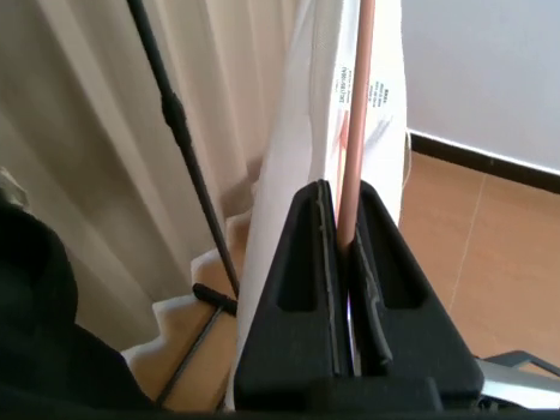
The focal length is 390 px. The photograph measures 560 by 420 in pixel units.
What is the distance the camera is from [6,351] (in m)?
0.294

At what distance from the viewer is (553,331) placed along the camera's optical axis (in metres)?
1.118

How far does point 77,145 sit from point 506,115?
51.56 inches

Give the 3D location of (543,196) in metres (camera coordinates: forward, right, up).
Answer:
(1.439, 1.014, 0.053)

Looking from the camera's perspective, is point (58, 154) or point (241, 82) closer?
point (58, 154)

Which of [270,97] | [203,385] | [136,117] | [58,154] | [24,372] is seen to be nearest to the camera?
[24,372]

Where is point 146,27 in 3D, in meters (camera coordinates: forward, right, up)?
(0.507, -0.168, 0.232)

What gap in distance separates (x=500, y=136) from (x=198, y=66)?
1.087m

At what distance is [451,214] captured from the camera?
144.9 centimetres

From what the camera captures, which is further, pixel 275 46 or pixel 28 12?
pixel 275 46

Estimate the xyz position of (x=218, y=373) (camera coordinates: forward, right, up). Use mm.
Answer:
(1131, -173, -467)

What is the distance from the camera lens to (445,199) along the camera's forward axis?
149.6cm

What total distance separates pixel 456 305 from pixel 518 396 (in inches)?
31.95

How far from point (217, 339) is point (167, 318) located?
18.0cm

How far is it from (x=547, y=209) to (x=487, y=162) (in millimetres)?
275

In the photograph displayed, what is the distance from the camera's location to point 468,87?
4.319 feet

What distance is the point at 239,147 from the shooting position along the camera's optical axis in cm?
125.8

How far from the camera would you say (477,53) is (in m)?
1.217

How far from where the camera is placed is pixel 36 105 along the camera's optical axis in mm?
659

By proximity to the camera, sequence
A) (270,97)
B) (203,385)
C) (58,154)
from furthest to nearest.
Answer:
1. (270,97)
2. (203,385)
3. (58,154)

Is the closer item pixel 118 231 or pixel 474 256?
pixel 118 231

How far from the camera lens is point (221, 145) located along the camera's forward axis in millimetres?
1194

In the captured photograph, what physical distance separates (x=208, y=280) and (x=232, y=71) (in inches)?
26.27
